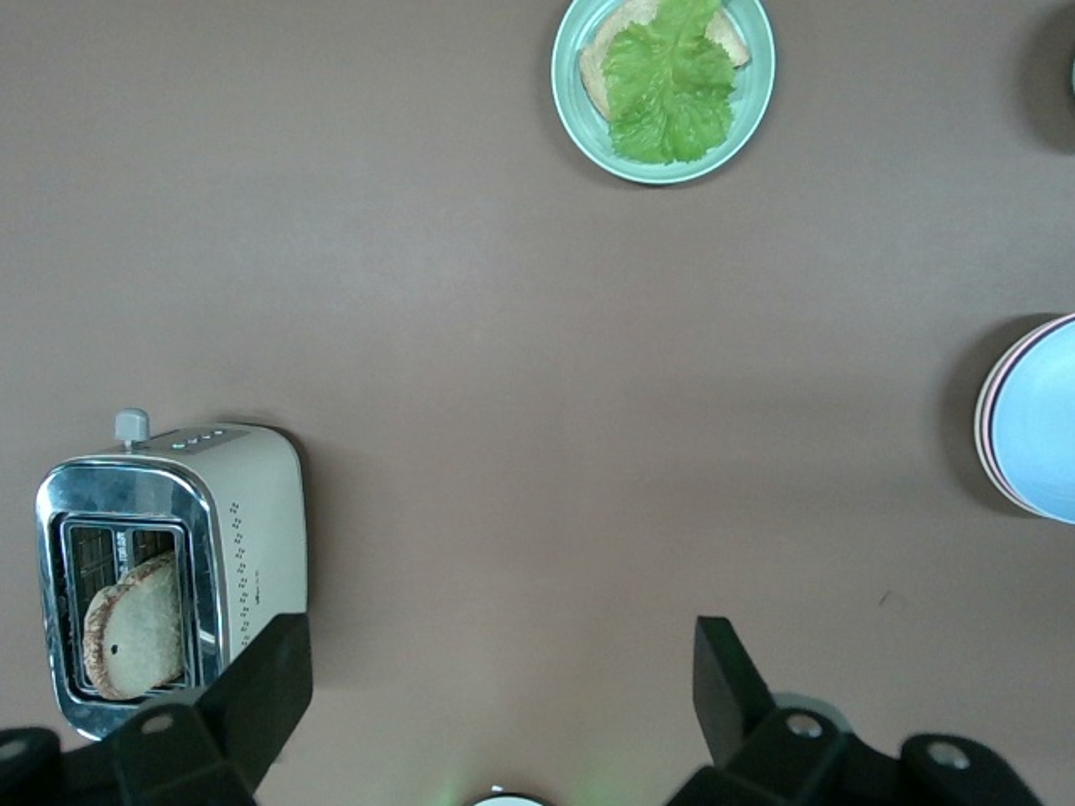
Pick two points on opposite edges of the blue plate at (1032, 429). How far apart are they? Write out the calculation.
True size ~ 15.0 cm
Edges: (1033, 346), (1033, 507)
Size in the image = 507 - 346 = 161 px
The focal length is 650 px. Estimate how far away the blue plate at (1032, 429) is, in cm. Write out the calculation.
Distance from the camera = focal length * true size / size in the image = 650 * 15.0 / 161 = 60.6 cm
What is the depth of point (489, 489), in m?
0.67
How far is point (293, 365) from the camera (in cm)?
65.9
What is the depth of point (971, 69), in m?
0.58
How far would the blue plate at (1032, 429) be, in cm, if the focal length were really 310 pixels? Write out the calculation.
Distance from the camera = focal length * true size / size in the image = 310 * 15.0 / 161 = 28.9 cm
